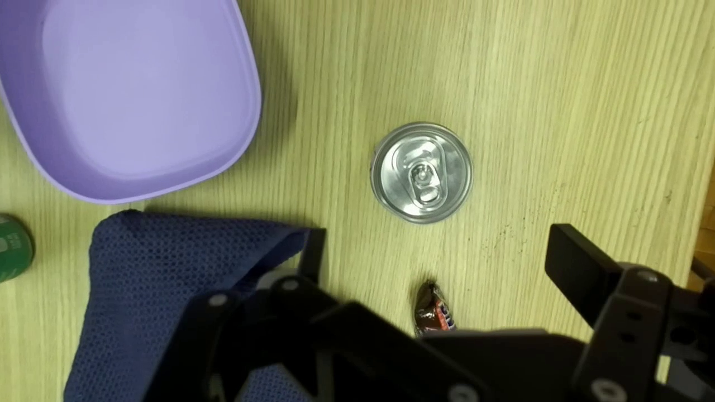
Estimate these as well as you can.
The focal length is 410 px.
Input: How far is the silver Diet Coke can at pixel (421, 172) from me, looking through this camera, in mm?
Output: Roughly 221 mm from the viewpoint.
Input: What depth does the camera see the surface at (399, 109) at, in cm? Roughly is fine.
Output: It's 31 cm away.
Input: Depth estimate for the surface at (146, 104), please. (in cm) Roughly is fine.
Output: Close to 32 cm.
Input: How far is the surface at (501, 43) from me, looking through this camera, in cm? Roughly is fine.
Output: About 30 cm.
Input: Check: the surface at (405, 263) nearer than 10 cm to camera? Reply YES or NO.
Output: NO
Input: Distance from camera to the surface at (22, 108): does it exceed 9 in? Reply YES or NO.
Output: YES
